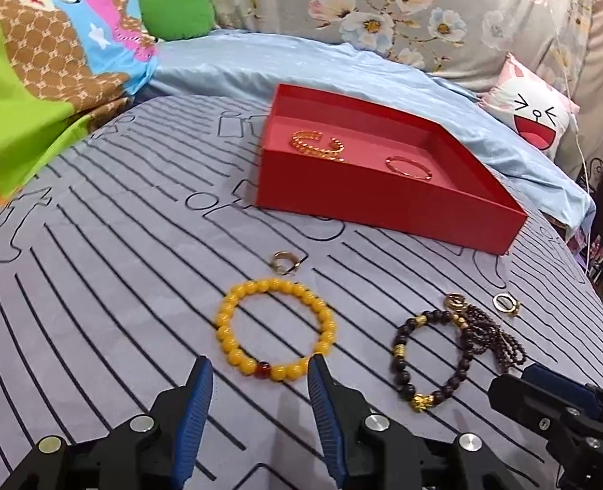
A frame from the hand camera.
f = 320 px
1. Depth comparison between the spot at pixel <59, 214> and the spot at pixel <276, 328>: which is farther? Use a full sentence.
Looking at the spot at pixel <59, 214> and the spot at pixel <276, 328>, the one further back is the spot at pixel <59, 214>.
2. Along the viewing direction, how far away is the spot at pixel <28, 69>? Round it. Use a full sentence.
In this image, the depth of the spot at pixel <28, 69> is roughly 26 centimeters.
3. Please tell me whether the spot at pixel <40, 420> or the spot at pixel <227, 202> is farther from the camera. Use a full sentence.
Ranking the spot at pixel <40, 420> and the spot at pixel <227, 202> by depth, the farther comes out as the spot at pixel <227, 202>.
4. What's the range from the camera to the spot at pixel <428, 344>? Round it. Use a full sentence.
The spot at pixel <428, 344> lies at roughly 18 centimeters from the camera.
